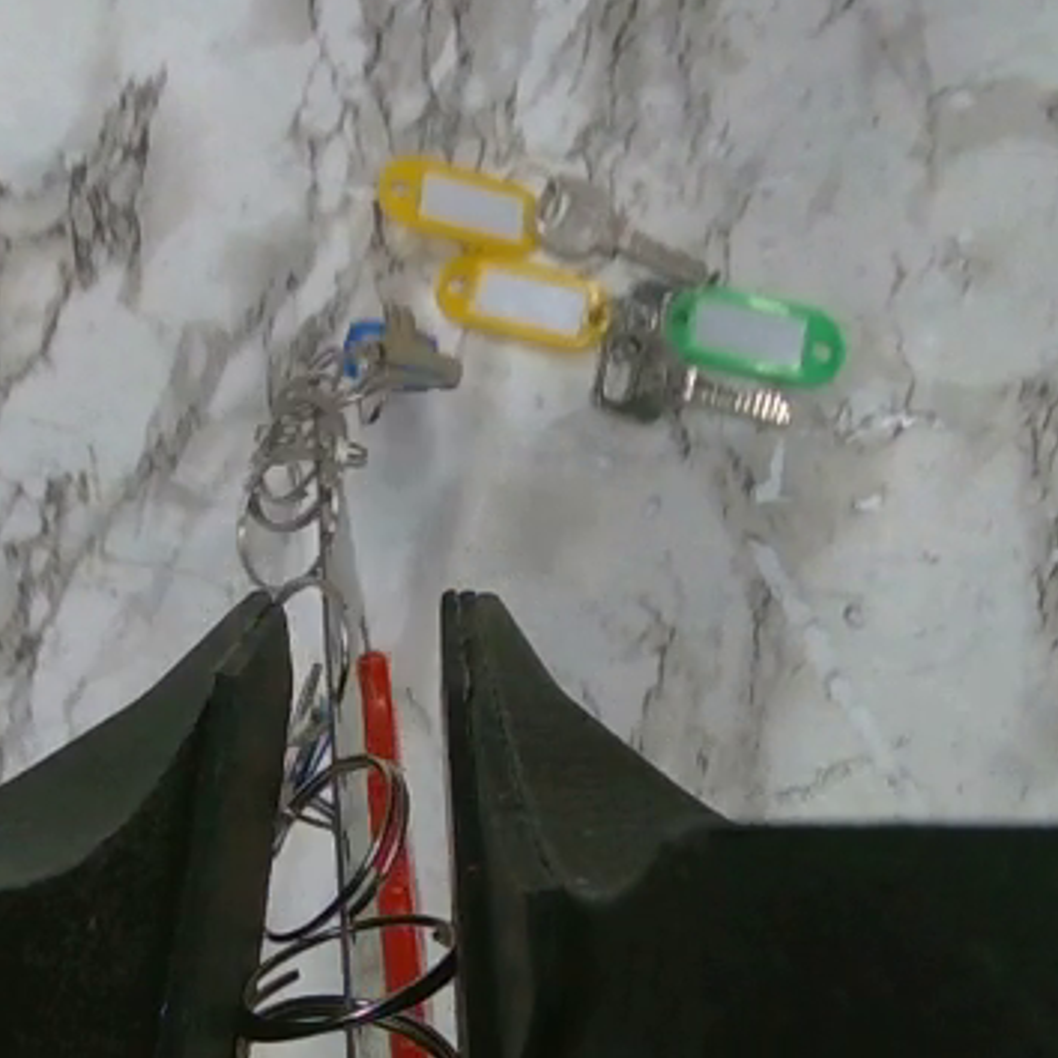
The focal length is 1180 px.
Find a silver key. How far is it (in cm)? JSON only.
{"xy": [644, 384], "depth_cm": 31.4}
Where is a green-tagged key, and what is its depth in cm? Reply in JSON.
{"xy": [736, 333], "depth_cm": 31.5}
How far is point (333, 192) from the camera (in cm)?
33.2
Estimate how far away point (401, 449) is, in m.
0.312
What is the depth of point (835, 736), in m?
0.292
